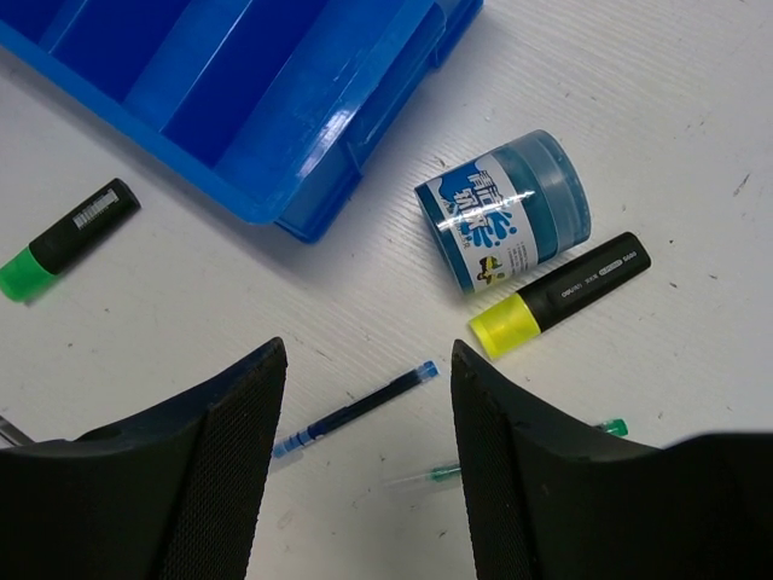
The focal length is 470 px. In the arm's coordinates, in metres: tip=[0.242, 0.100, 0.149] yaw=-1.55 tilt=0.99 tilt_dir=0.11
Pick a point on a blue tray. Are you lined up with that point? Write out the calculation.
Blue tray: pixel (267, 99)
Spot straight below the gripper: (406, 346)
Offset right in the image ≈ -0.090 m
Offset up in the image ≈ 0.156 m
Image right, in the arm's axes = (cos(yaw), sin(yaw)) = (cos(-1.55), sin(-1.55)) = (0.021, -1.000)
Image up, in the arm's axes = (-sin(yaw), cos(yaw)) = (1.000, 0.021)
Move = offset right · image right + offset up · image up = -0.090 · (0.021, -1.000) + 0.156 · (1.000, 0.021) = (0.154, 0.093) m
Target = tip + move = (0.242, 0.100) + (0.154, 0.093) = (0.396, 0.193) m
Length of the move = √(0.154² + 0.093²) = 0.180 m
Lined up (within 0.02 m)? 0.180 ≥ 0.02, so no
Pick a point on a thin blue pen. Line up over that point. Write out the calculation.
Thin blue pen: pixel (419, 375)
Spot straight below the gripper: (406, 346)
Offset right in the image ≈ 0.008 m
Offset up in the image ≈ -0.017 m
Image right, in the arm's axes = (cos(yaw), sin(yaw)) = (cos(-1.55), sin(-1.55)) = (0.021, -1.000)
Image up, in the arm's axes = (-sin(yaw), cos(yaw)) = (1.000, 0.021)
Move = offset right · image right + offset up · image up = 0.008 · (0.021, -1.000) + (-0.017) · (1.000, 0.021) = (-0.017, -0.008) m
Target = tip + move = (0.242, 0.100) + (-0.017, -0.008) = (0.225, 0.092) m
Length of the move = √((-0.017)² + (-0.008)²) = 0.019 m
Lined up before the move (within 0.02 m)? 0.019 < 0.02, so yes
